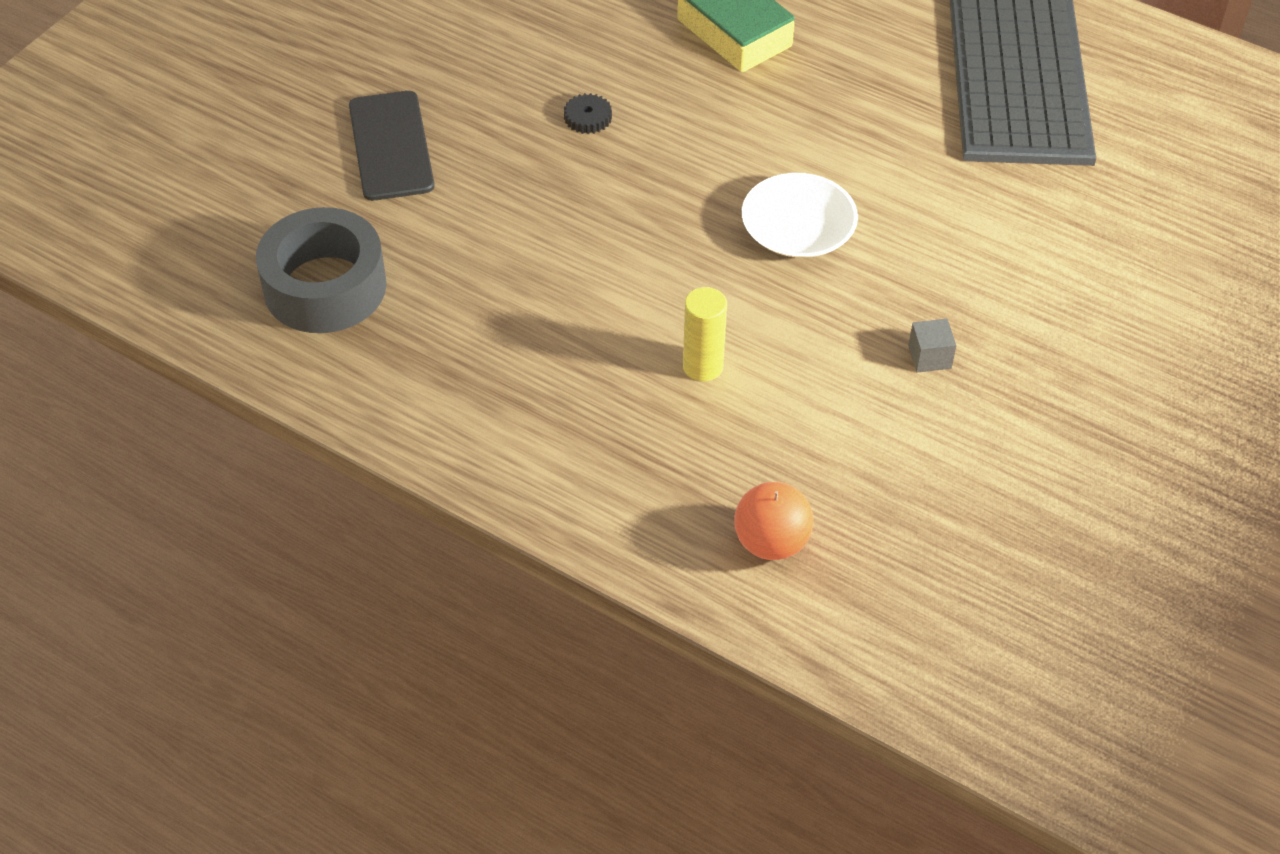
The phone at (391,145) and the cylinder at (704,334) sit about 0.43 m from each other.
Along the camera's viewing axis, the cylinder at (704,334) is 1.64 m out.
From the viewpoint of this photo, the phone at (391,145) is 1.87 m away.
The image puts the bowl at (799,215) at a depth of 1.81 m.
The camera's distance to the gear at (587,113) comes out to 1.89 m.
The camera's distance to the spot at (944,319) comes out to 1.70 m.
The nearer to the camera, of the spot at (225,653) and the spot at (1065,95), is the spot at (1065,95).
